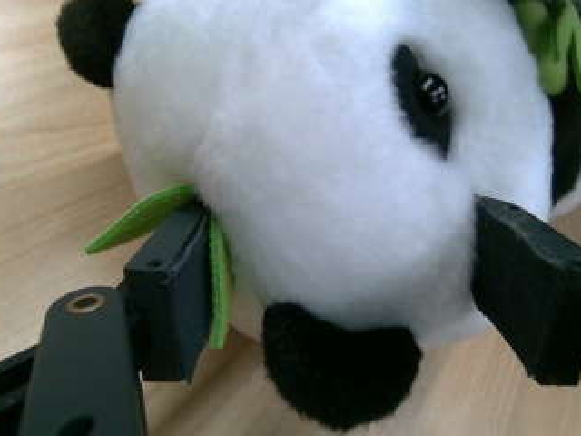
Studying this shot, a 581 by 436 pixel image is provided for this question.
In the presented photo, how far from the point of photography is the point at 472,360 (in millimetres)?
166

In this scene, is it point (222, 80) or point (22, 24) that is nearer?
point (222, 80)

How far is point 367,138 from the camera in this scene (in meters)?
0.09

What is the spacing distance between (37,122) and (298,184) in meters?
0.12

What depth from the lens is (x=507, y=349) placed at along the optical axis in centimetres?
17.6

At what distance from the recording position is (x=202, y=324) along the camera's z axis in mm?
84

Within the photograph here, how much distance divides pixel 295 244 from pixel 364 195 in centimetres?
2.1

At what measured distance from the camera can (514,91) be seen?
10.5 cm

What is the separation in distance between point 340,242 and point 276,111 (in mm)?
35

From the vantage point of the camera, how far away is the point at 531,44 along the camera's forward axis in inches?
4.15

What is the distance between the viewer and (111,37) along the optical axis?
11.6 cm

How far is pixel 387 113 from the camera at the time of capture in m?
0.09

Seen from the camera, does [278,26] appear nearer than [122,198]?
Yes

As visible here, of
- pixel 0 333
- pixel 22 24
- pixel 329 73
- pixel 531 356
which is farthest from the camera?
pixel 22 24

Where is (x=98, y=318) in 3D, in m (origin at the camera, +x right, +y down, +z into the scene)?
(-0.031, 0.016, 0.065)

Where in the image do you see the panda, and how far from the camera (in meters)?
(327,155), 0.092 meters

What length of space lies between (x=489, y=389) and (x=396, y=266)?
0.10 m

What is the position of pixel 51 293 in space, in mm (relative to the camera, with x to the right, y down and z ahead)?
(-74, 23, 124)
